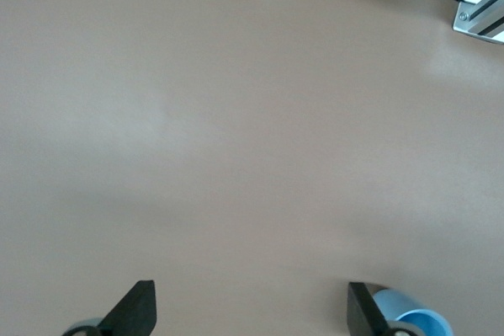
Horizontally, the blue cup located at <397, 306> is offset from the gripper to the right.
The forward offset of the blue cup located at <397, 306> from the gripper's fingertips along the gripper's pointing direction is 0.219 m.
